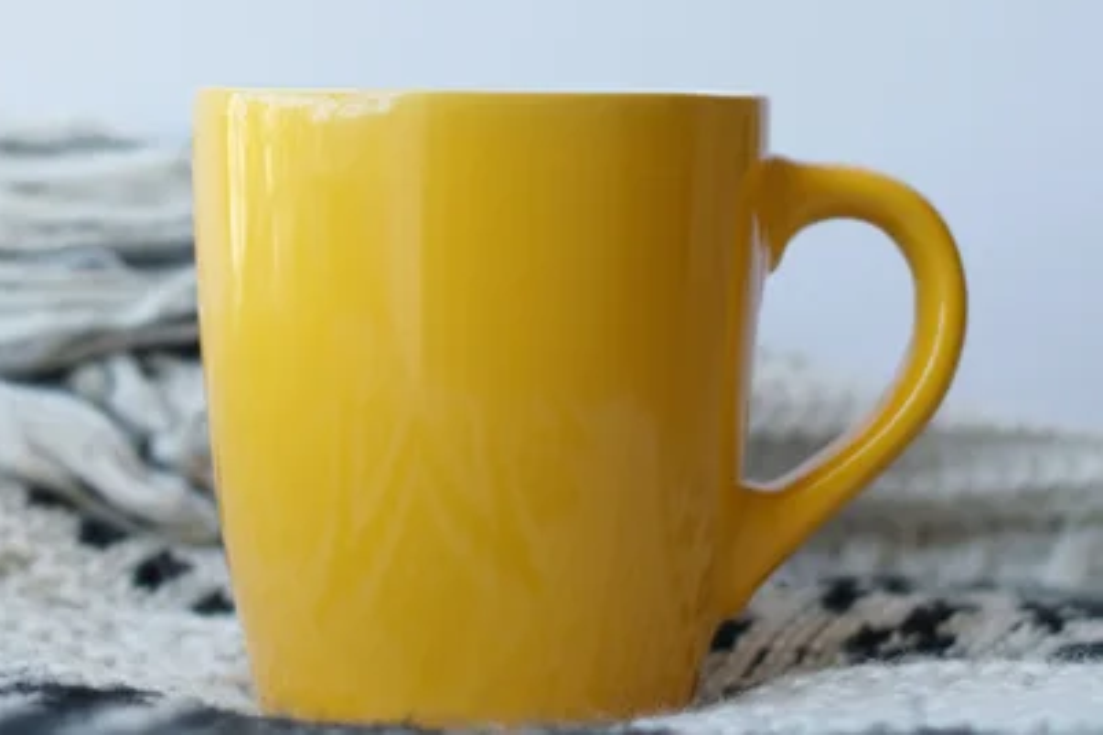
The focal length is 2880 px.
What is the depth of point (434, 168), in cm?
43.2
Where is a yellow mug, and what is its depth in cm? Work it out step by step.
Pixel: (514, 388)
Opposite edges: (223, 508), (937, 218)
Size in pixels = √((937 - 223)² + (508 - 218)²) = 771 px
True size ≈ 11.8 cm
Depth = focal length × true size / size in pixels = 2880 × 11.8 / 771 = 44.1 cm
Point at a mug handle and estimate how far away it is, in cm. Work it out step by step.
Pixel: (915, 385)
Opposite edges: (739, 610), (898, 182)
Size in pixels = √((898 - 739)² + (610 - 182)²) = 457 px
True size ≈ 7.3 cm
Depth = focal length × true size / size in pixels = 2880 × 7.3 / 457 = 46.0 cm
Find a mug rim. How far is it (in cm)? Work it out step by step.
Pixel: (489, 91)
Opposite edges: (198, 91), (764, 97)
Size in pixels = √((764 - 198)² + (97 - 91)²) = 566 px
True size ≈ 8.7 cm
Depth = focal length × true size / size in pixels = 2880 × 8.7 / 566 = 44.3 cm
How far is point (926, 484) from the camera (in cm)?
55.6
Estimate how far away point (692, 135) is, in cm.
43.7
